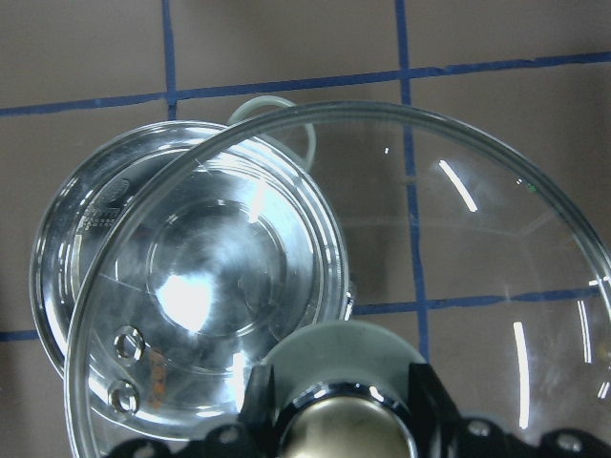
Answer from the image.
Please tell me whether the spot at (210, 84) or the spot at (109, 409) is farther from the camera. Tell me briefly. Farther: the spot at (210, 84)
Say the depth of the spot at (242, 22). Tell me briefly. Maybe 45.8 cm.
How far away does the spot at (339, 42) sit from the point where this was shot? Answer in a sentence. The depth is 45.5 cm.
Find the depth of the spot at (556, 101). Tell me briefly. Roughly 44.7 cm from the viewpoint.
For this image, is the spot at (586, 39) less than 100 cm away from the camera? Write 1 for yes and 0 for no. 1
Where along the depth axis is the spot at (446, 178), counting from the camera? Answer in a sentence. The camera is 45.1 cm from the spot at (446, 178).
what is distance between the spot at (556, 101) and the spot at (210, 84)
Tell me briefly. Roughly 35.2 cm.
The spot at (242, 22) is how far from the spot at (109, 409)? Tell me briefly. Close to 37.8 cm.
